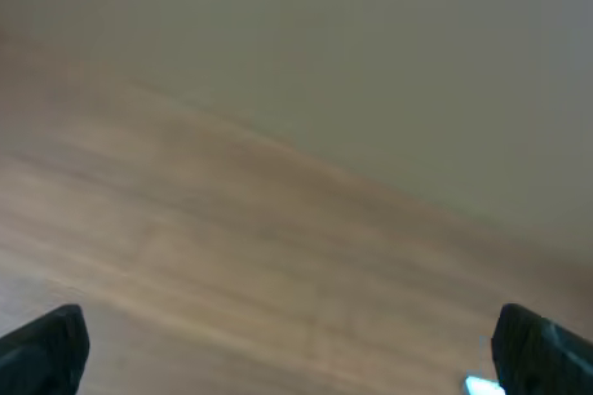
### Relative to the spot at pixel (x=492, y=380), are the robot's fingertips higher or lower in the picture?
higher

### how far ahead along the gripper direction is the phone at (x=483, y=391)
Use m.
around 0.172 metres

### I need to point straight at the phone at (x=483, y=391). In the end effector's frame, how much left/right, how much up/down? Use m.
0.165 metres to the right, 0.253 metres down

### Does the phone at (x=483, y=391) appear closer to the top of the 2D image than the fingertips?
no

